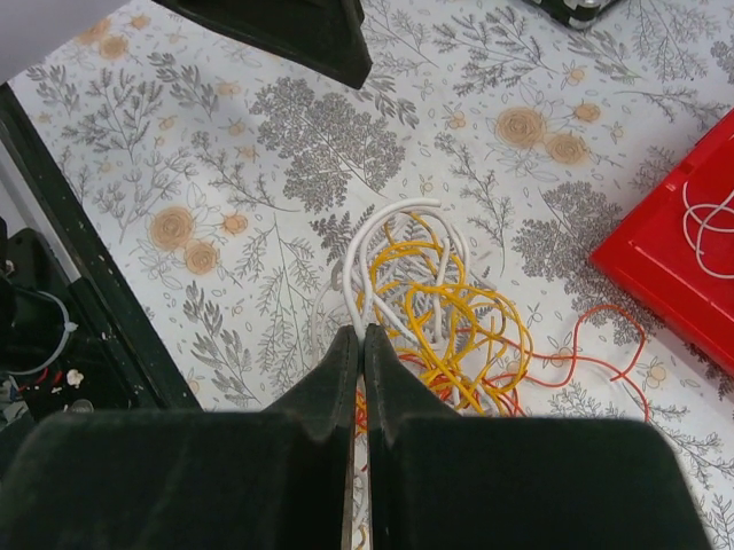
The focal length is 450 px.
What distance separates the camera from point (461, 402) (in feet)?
0.991

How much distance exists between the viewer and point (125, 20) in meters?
0.458

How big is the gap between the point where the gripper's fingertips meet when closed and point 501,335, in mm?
200

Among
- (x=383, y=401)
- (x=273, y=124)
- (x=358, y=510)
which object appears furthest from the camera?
(x=273, y=124)

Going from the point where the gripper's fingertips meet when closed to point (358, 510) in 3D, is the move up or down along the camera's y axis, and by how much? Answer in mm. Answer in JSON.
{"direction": "down", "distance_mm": 135}

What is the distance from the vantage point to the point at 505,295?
0.331 meters

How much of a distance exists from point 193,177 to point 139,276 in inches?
3.82

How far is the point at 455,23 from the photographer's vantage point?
0.409 metres

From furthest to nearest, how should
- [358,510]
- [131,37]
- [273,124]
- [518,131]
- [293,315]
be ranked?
[131,37], [273,124], [518,131], [293,315], [358,510]

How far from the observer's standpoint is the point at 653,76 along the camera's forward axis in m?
0.370

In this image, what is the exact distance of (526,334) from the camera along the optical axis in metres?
0.317

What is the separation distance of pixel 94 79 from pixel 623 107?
487 mm

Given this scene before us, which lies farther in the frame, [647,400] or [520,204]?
[520,204]

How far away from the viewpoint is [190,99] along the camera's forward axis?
0.418 meters

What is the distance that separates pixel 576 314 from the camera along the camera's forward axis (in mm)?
321

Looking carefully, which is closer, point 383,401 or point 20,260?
point 383,401

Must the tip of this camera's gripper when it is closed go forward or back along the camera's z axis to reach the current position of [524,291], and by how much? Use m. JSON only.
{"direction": "forward", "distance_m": 0.181}

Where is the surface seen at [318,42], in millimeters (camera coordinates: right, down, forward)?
(-20, -95, 179)

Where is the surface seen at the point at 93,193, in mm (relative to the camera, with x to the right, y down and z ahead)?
(-245, -78, 399)

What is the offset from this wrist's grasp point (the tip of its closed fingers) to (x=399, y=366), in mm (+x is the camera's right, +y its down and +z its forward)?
(9, 1, -41)

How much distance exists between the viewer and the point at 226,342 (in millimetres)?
345

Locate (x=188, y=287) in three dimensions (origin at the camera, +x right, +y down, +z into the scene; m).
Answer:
(-0.144, 0.006, 0.361)

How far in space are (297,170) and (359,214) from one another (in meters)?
0.069

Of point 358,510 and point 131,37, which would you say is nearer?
point 358,510

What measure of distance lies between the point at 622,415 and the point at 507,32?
13.03 inches

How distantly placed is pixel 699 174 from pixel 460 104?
0.190m

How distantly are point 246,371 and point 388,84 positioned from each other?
0.894 feet
